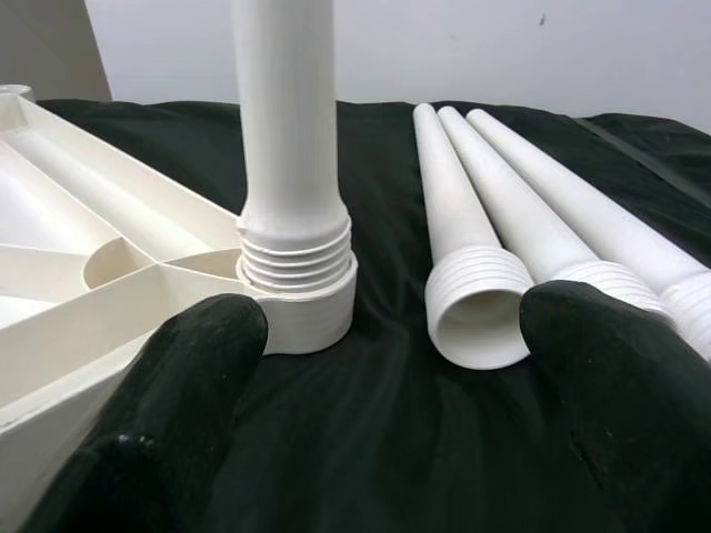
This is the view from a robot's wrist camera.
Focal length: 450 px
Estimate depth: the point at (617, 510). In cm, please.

7cm

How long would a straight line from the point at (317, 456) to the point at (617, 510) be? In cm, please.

10cm

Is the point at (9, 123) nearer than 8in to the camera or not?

nope

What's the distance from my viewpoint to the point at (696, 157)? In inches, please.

16in

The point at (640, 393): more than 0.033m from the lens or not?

yep

